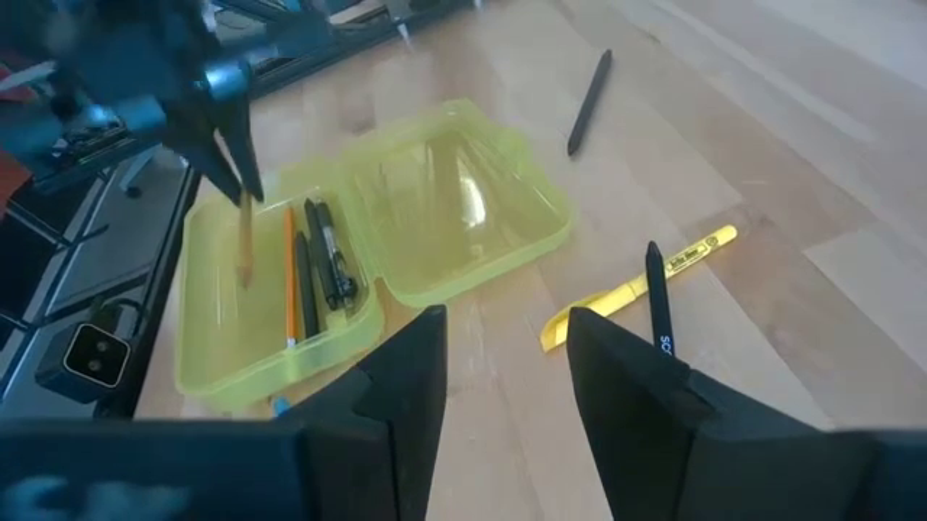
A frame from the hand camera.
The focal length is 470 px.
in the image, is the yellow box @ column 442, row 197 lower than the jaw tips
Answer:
no
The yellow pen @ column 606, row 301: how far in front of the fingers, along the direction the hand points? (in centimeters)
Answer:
15.5 centimeters
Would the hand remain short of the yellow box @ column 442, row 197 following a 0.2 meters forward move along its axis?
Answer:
yes
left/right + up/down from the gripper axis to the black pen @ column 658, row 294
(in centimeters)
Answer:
10.1 centimeters to the right, 5.6 centimeters down
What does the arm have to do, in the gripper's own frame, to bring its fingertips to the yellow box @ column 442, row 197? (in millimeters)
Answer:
28 millimeters to the left, 35 millimeters down, 297 millimeters forward
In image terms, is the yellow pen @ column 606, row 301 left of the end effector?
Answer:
no
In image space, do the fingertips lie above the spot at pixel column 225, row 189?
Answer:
no
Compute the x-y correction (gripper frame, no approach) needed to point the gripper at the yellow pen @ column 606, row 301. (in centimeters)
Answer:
7.4 centimeters to the right, 6.5 centimeters down
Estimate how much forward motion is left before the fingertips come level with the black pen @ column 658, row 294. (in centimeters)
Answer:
14.6 centimeters
